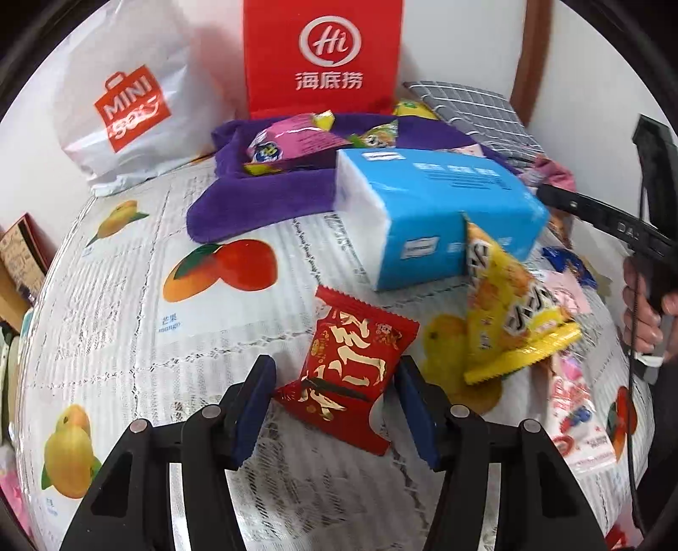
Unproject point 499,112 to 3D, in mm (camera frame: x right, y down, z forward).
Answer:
(387, -425, 402)

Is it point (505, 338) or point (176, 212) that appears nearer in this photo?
point (505, 338)

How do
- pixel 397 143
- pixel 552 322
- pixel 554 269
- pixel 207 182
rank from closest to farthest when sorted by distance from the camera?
pixel 552 322 < pixel 554 269 < pixel 207 182 < pixel 397 143

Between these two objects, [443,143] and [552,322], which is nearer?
[552,322]

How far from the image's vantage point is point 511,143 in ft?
1.166

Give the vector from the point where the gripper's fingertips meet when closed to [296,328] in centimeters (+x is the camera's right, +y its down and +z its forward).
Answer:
(-2.0, -1.7, 0.9)

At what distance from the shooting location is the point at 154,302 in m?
0.143

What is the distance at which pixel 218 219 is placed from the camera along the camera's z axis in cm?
16.9

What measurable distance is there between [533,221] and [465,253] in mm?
69

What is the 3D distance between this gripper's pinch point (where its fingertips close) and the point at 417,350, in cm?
4.5

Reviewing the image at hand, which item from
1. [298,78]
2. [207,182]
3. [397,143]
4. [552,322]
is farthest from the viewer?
[397,143]

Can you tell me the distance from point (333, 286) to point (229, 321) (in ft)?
0.214

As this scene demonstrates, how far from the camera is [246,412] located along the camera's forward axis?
3.04 inches

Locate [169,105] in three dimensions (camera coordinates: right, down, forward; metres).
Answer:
(-0.194, -0.223, 0.199)

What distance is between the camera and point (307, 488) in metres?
0.087

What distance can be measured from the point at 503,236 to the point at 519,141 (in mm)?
475

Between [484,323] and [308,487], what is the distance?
11.4 centimetres

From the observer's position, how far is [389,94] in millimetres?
312

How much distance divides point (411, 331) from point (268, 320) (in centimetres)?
7.6

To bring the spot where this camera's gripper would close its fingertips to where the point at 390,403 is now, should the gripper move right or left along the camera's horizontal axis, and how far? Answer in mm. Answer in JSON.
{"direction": "right", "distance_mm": 27}

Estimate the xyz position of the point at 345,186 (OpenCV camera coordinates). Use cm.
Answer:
(0.8, -7.3, 16.4)

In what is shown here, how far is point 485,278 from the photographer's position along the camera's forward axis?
0.379 feet

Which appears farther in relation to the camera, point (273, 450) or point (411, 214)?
point (411, 214)

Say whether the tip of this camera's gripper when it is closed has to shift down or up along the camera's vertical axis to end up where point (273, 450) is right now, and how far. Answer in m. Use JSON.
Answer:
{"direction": "down", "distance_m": 0.034}

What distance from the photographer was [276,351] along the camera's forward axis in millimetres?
130

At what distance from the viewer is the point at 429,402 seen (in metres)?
0.079
